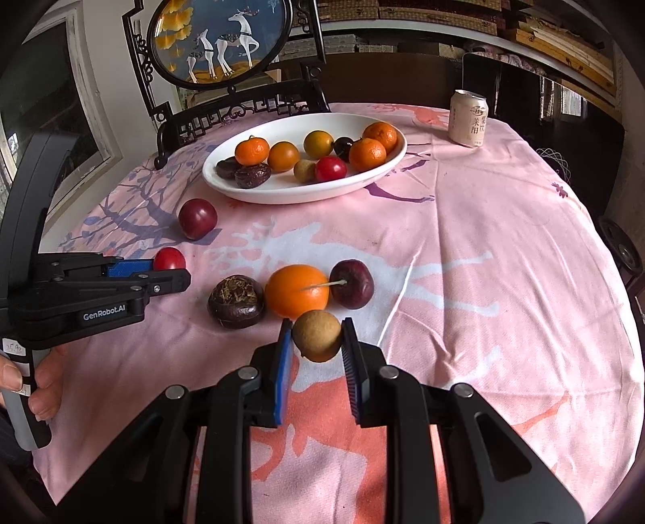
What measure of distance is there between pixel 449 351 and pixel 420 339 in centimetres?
2.0

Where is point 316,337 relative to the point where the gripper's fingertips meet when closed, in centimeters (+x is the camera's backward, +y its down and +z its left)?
(2.3, -0.3, 0.2)

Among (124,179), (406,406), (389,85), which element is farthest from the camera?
(389,85)

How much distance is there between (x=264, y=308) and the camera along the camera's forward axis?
0.527 feet

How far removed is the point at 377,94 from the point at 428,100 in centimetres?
23.0

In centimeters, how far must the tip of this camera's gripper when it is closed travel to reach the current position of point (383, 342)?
4.1

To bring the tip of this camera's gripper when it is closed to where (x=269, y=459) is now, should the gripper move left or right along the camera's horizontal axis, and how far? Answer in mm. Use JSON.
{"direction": "left", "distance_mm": 28}

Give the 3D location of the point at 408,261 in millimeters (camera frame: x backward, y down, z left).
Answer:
(-179, -1, -67)

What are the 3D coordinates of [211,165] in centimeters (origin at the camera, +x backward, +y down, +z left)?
(-28.5, -12.7, 14.0)

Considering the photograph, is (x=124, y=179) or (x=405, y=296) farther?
(x=124, y=179)

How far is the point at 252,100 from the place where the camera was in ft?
1.436

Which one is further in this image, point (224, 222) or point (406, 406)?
point (224, 222)

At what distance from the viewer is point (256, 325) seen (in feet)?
0.524

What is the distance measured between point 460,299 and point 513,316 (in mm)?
44

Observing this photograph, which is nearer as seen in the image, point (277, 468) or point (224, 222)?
point (277, 468)

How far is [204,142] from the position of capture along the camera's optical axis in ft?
1.507

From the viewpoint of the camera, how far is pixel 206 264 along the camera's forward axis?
20.5cm

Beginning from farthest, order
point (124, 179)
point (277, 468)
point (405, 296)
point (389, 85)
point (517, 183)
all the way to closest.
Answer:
point (389, 85)
point (124, 179)
point (517, 183)
point (405, 296)
point (277, 468)

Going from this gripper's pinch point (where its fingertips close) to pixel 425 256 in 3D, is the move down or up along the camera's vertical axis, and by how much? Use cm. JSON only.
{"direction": "up", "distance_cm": 4.2}

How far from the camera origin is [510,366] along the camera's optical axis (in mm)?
110

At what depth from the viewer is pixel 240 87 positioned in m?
1.021

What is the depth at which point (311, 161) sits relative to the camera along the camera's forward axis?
0.811 ft

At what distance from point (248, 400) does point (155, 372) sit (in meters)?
0.125

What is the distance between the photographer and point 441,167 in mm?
263

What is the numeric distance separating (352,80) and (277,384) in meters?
1.215

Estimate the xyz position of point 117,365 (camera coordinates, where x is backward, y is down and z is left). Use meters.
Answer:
(-0.141, 0.085, 0.166)

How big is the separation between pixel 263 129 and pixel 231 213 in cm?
19.8
